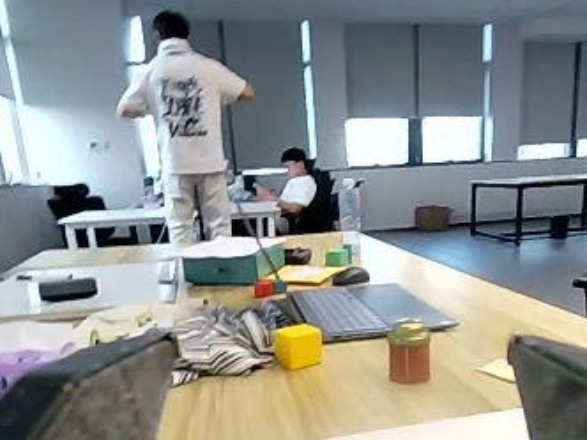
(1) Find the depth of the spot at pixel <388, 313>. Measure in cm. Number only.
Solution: 83.7
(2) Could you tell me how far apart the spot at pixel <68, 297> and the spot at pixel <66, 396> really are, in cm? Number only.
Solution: 107.9
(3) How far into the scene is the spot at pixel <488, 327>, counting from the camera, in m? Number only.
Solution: 0.757
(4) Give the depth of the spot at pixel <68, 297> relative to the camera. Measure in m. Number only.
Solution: 1.056
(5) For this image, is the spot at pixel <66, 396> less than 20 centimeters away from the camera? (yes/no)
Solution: yes
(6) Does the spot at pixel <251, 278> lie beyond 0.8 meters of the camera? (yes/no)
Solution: yes
